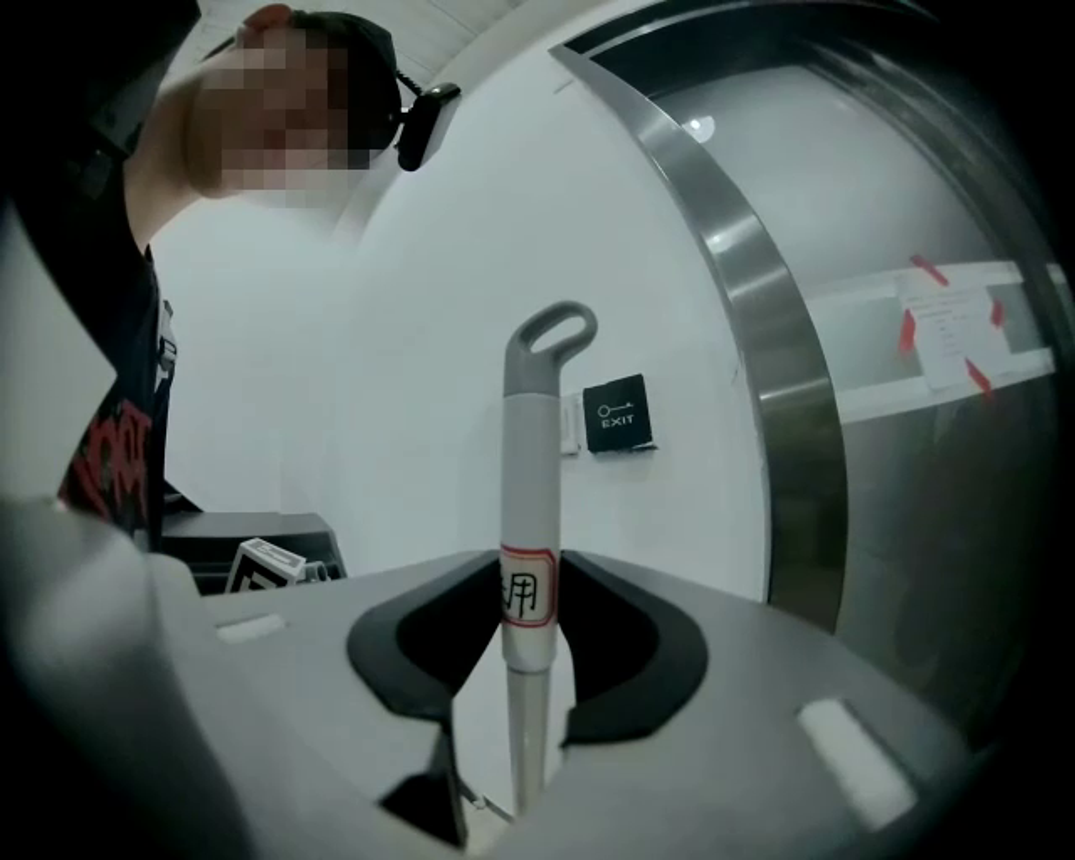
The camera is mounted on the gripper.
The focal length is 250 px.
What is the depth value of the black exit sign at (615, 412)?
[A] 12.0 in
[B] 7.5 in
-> A
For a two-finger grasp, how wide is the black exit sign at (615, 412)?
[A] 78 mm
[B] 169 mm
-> A
